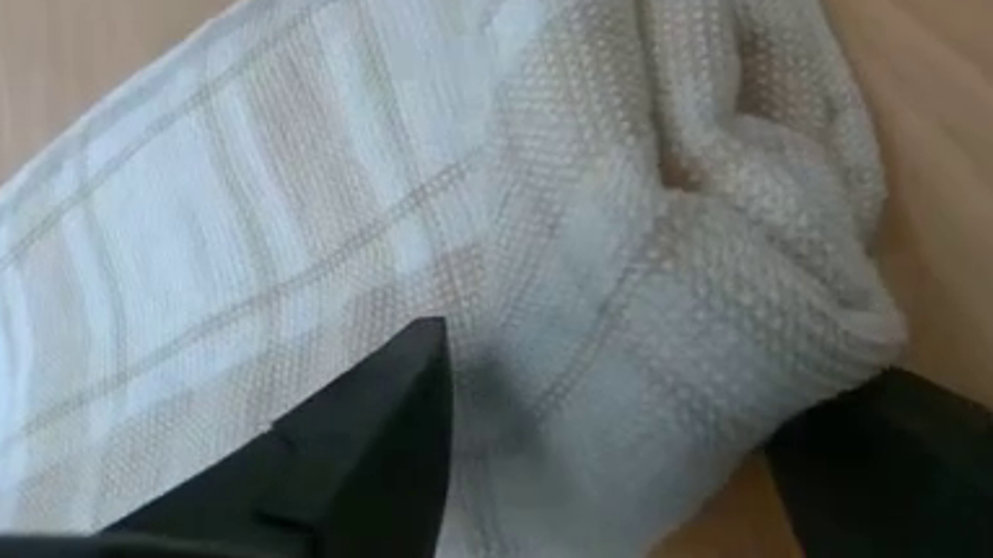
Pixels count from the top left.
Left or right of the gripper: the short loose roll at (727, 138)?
My answer: right.

